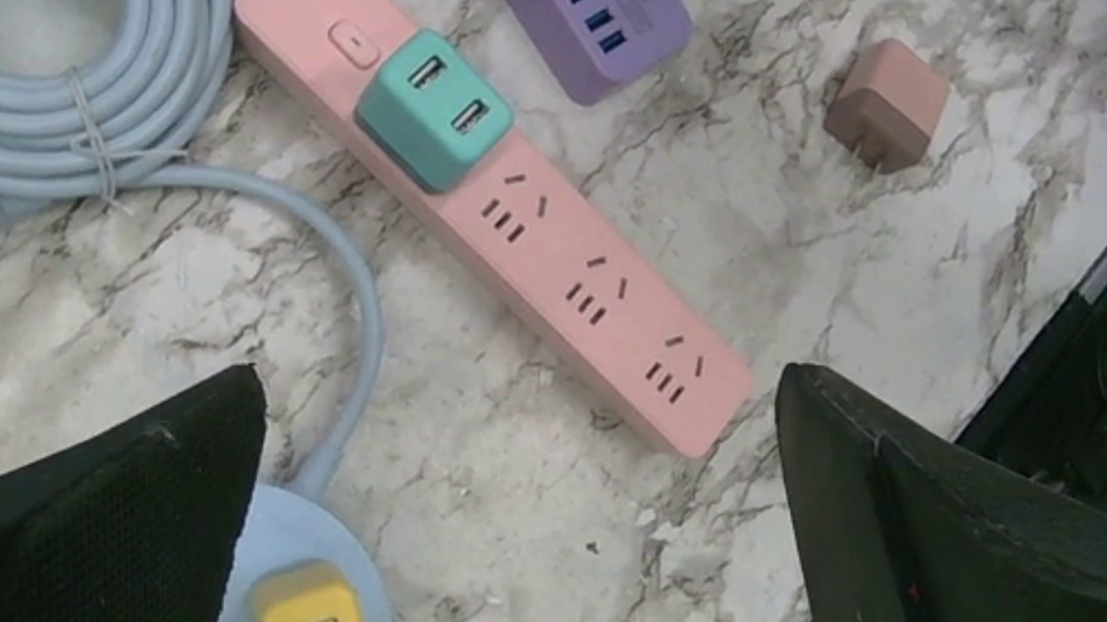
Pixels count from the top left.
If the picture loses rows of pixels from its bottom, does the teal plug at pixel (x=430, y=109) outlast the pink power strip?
yes

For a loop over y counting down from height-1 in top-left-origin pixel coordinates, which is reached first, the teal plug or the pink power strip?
the pink power strip

